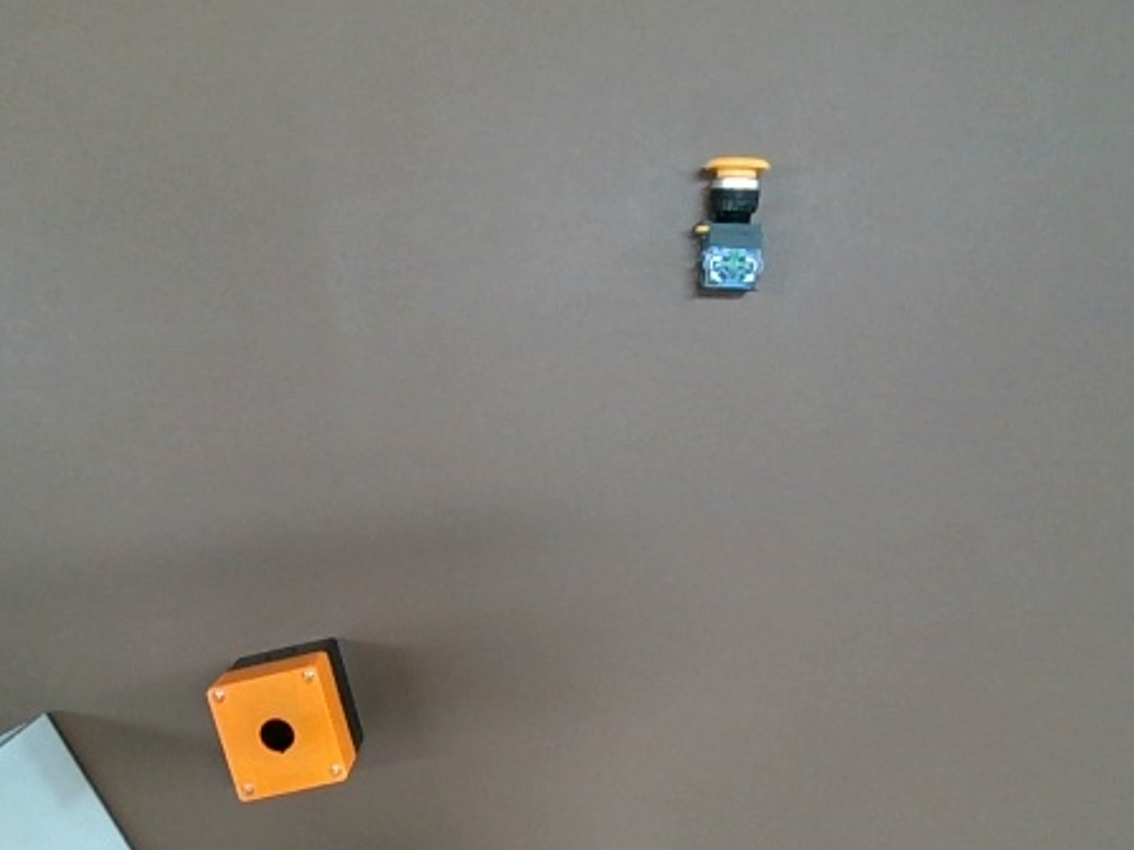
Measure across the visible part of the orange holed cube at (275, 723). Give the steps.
Actual span ≈ 8.5 cm
Edges: (220, 737), (353, 704)
Apparent span = √((353 - 220)² + (737 - 704)²) = 137 px
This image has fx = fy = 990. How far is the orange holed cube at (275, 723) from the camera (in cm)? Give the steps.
Distance from the camera = focal length · actual span / apparent span = 990 · 8.5 / 137 = 61.4 cm
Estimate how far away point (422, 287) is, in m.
0.625
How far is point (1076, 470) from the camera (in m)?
0.638
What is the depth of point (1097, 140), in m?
0.600
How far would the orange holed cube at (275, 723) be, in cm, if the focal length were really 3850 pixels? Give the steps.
Distance from the camera = focal length · actual span / apparent span = 3850 · 8.5 / 137 = 238.9 cm
